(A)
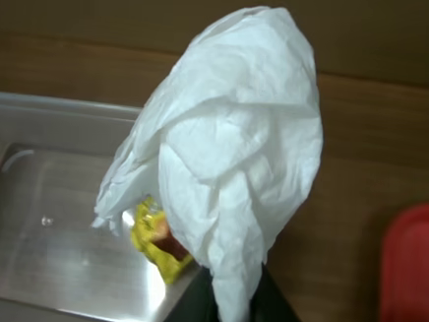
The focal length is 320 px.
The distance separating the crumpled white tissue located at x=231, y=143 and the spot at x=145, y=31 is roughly thirty-four centimetres.
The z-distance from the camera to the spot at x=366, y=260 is twenty-eight centimetres.
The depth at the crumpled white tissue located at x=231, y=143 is eight centimetres.
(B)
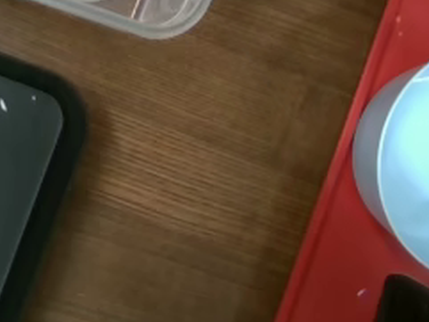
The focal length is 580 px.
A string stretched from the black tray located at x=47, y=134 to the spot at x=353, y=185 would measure seventeen centimetres.
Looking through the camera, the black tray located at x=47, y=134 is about twenty-nine centimetres away.
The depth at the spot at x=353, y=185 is thirty-four centimetres.
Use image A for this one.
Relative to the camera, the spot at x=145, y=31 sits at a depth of thirty-eight centimetres.
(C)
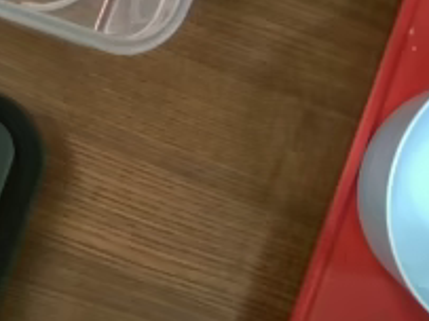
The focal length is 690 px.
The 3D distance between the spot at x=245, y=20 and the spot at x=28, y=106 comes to eleven centimetres.
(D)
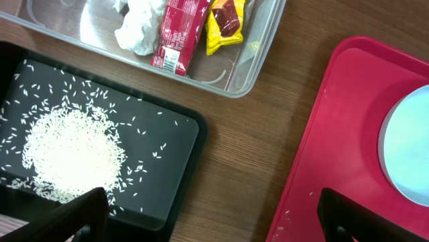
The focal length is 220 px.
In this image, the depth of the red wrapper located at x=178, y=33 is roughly twenty-six centimetres.
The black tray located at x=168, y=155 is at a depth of thirty centimetres.
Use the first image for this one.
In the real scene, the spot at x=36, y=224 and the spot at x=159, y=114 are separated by thirty-two centimetres, point to point.
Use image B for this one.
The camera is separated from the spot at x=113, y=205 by thirty-one centimetres.
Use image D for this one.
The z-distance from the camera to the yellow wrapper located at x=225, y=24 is twenty-six centimetres.
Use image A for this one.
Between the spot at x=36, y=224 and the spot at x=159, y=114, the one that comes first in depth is the spot at x=159, y=114.
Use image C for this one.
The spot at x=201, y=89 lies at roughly thirty-two centimetres from the camera.
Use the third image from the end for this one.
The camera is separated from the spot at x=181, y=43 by thirty-one centimetres.
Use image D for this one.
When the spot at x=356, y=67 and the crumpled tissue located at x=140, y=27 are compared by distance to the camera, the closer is the crumpled tissue located at x=140, y=27.
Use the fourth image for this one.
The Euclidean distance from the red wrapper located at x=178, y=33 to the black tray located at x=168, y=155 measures fifteen centimetres.
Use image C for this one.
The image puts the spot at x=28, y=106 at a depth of twenty-nine centimetres.
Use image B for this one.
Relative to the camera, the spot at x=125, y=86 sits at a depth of thirty centimetres.
